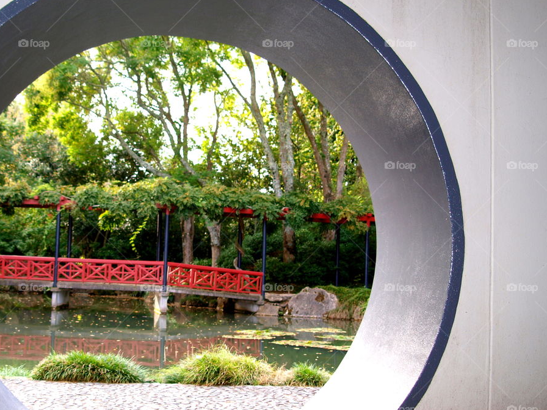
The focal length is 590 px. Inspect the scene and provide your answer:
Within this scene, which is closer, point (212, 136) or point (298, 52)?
point (298, 52)

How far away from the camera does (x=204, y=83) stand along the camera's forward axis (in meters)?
17.5

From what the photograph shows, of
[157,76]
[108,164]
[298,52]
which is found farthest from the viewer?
[108,164]

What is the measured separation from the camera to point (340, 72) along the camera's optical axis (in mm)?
3516

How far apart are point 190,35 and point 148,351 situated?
738cm

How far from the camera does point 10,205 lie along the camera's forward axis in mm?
15059

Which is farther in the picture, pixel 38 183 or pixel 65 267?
pixel 38 183

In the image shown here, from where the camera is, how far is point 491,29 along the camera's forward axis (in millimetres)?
3422

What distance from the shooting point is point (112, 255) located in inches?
815

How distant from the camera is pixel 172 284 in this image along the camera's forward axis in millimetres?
15571

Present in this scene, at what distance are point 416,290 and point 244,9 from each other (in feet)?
6.10

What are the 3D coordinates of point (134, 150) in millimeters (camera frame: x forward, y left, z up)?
(20278, 4795, 1878)

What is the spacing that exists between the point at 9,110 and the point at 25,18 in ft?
69.2

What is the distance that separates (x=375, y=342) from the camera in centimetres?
364

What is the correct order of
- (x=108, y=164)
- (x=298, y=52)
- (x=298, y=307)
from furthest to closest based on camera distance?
(x=108, y=164)
(x=298, y=307)
(x=298, y=52)

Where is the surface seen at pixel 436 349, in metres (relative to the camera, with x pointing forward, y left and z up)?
(3.20, -0.88, -0.78)

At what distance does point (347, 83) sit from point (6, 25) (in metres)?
1.88

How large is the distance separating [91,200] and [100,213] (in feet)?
17.6

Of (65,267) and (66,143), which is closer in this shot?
(65,267)

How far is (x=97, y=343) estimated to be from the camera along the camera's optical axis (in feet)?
35.0

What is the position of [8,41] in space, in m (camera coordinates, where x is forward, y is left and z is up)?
(2.87, 1.30, 0.80)

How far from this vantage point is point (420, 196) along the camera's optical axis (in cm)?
343

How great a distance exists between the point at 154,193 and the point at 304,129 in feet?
19.3
